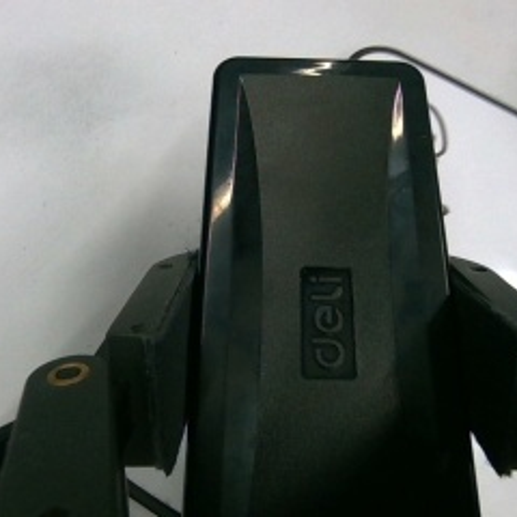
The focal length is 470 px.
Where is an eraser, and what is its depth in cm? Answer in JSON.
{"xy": [319, 291], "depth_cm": 8.0}
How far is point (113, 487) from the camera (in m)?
0.047
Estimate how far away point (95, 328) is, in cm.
14.9
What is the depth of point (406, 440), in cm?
7.2
